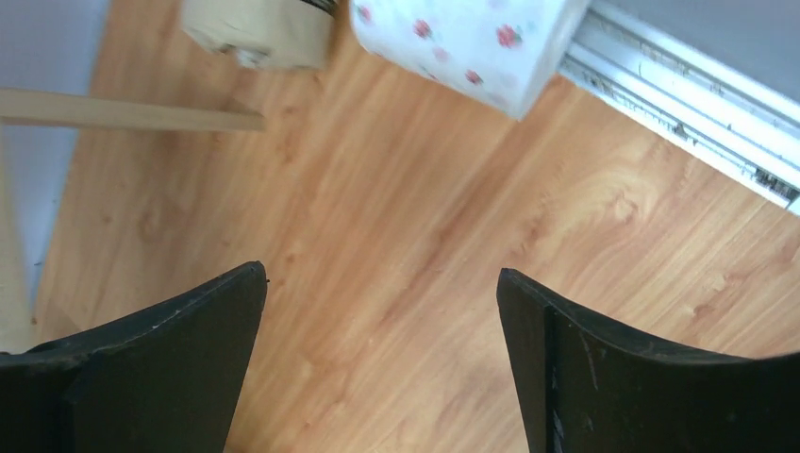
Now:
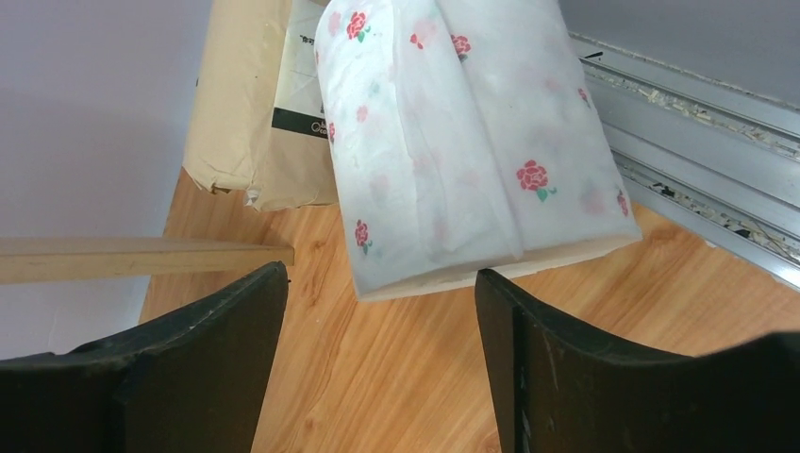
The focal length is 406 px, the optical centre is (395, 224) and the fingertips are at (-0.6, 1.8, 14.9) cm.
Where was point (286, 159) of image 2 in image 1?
[291, 22]
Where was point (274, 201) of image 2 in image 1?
[280, 59]
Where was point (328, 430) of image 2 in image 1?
[309, 258]
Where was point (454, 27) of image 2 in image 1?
out of view
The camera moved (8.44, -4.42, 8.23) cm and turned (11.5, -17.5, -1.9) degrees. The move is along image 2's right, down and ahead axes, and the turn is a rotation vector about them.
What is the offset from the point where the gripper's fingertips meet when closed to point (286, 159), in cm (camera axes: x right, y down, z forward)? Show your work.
In image 1: (291, 22)
Lens distortion: small
With the camera's turn undone = (291, 22) rotated by (-11.5, 17.5, 1.9) degrees = (425, 119)
Shift in x = 425 - 286 = 139 px
Pixels from centre = 425 - 395 = 30 px
Depth = (focal length * move right - pixels from centre * move ahead) / shift = (406 * 8.44 - 30 * 8.23) / 139 = (3426.64 - 246.9) / 139 = 3179.74 / 139 = 22.9 cm
Right of the camera = (x - centre x) * depth / focal length = (286 - 395) * 22.9 / 406 = -6.1 cm
Down from the camera = (y - centre y) * depth / focal length = (159 - 224) * 22.9 / 406 = -3.7 cm
From the fingertips = (right, down, depth) - fingertips = (-6.1, -3.7, 22.9) - (-0.6, 1.8, 14.9) = (-5.5, -5.5, 8.0) cm
Would the fingertips close on that exact spot? no
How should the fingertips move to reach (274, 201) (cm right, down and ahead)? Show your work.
In image 1: (280, 59)
Lens distortion: small
With the camera's turn undone = (280, 59) rotated by (-11.5, 17.5, 1.9) degrees = (414, 151)
Shift in x = 414 - 274 = 140 px
Pixels from centre = 414 - 395 = 19 px
Depth = (focal length * move right - pixels from centre * move ahead) / shift = (406 * 8.44 - 19 * 8.23) / 140 = (3426.64 - 156.37) / 140 = 3270.27 / 140 = 23.4 cm
Right of the camera = (x - centre x) * depth / focal length = (274 - 395) * 23.4 / 406 = -7.0 cm
Down from the camera = (y - centre y) * depth / focal length = (201 - 224) * 23.4 / 406 = -1.3 cm
From the fingertips = (right, down, depth) - fingertips = (-7.0, -1.3, 23.4) - (-0.6, 1.8, 14.9) = (-6.4, -3.1, 8.5) cm
Would the fingertips close on that exact spot? no
